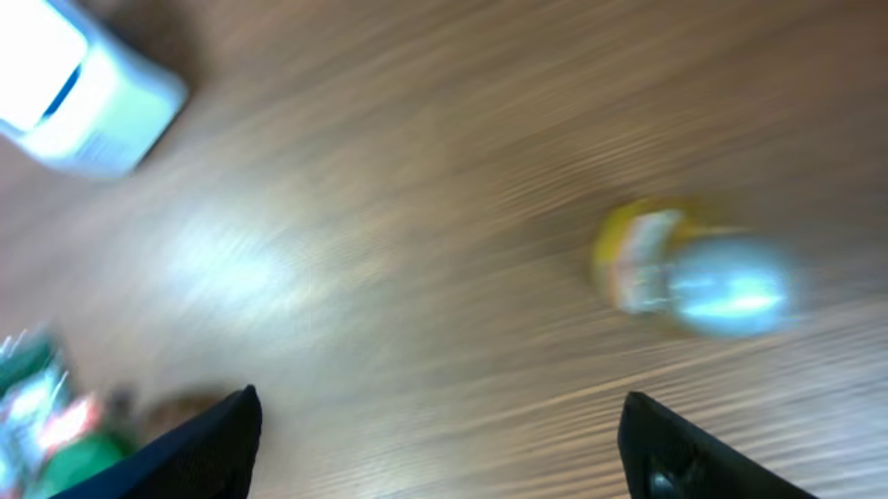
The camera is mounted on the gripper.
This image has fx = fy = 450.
Determine the axial distance between the fingertips and the white-rimmed scanner located at (x=90, y=99). -> approximately 25.1 centimeters
Can you confirm the white-rimmed scanner located at (x=90, y=99) lies to the right of the end effector? -> nope
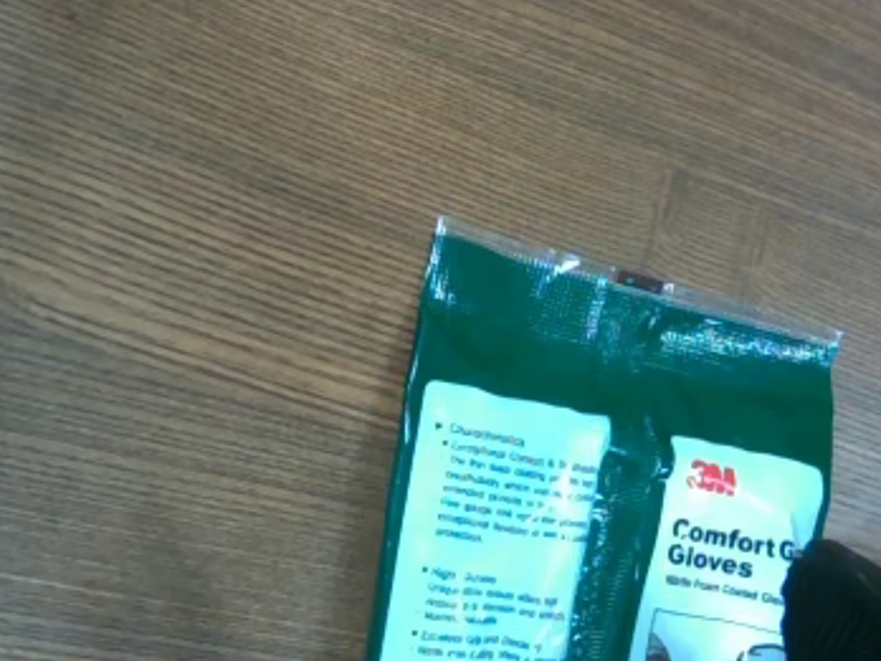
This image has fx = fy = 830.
Determine the axial distance between the fingertips and the green plastic glove packet located at (x=613, y=464). -> approximately 10.8 centimeters
Can you confirm the green plastic glove packet located at (x=613, y=464) lies to the right of the end effector? -> yep
